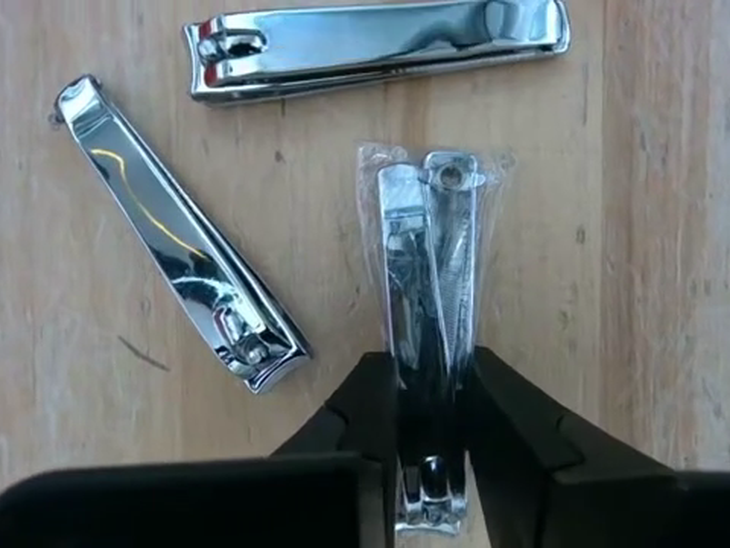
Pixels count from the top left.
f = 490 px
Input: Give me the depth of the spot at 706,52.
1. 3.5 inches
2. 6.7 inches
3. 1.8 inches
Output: 1
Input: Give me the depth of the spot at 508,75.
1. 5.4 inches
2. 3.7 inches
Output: 2
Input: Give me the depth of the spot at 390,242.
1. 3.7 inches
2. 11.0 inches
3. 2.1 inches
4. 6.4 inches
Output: 1
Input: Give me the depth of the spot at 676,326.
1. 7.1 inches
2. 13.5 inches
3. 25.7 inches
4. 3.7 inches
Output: 4
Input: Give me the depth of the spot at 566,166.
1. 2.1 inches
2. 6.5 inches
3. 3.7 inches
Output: 3
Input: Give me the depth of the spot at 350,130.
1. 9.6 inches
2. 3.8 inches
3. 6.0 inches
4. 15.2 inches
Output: 2
